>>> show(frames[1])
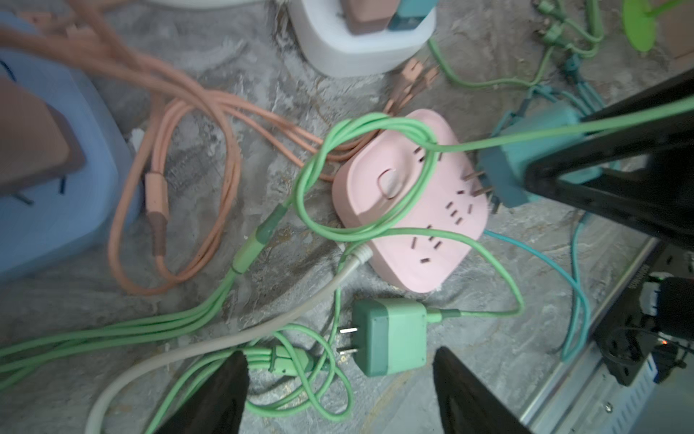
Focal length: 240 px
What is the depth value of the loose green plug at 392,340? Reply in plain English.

156 millimeters or so.

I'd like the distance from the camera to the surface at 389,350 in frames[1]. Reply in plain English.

About 155 millimeters from the camera.

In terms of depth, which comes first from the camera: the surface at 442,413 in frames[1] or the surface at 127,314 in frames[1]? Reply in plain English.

It's the surface at 442,413 in frames[1].

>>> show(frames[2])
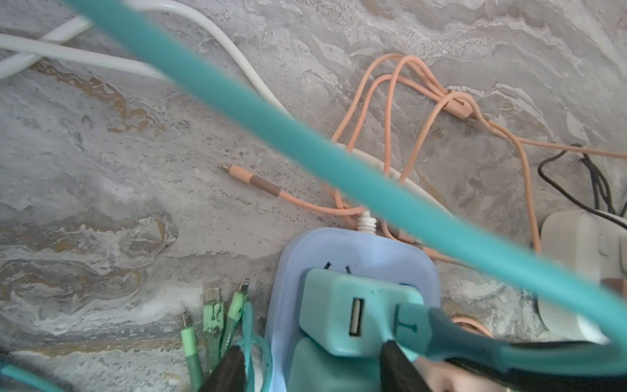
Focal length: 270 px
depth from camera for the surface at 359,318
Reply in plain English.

Approximately 103 millimeters.

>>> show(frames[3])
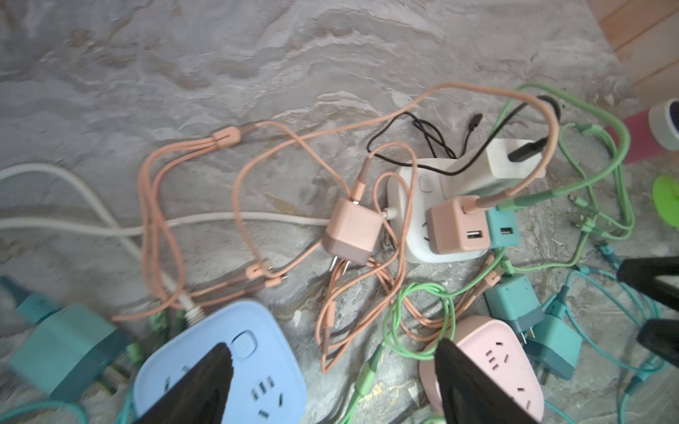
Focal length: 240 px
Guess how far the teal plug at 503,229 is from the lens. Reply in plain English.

The depth is 194 millimeters.

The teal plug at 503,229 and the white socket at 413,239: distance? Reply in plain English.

Approximately 71 millimeters.

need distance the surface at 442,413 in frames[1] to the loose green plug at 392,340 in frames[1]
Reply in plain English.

It comes to 70 millimeters.

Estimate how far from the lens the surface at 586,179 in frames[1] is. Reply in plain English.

133 millimeters from the camera.

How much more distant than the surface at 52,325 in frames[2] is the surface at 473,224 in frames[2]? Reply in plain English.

83 millimeters farther.

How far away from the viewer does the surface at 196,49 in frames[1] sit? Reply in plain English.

It's about 150 millimeters away.

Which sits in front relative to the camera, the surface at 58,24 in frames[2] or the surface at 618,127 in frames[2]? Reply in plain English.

Going with the surface at 58,24 in frames[2].

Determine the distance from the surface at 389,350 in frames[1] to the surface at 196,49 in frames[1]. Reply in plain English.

About 213 millimeters apart.

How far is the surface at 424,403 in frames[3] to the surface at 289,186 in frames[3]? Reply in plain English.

235 millimeters or so.

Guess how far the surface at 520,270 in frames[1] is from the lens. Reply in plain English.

Maybe 231 millimeters.

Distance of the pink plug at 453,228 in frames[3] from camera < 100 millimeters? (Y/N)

N

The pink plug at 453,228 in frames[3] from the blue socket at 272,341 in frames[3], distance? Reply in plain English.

Around 162 millimeters.

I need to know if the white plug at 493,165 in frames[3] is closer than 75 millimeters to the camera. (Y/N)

N

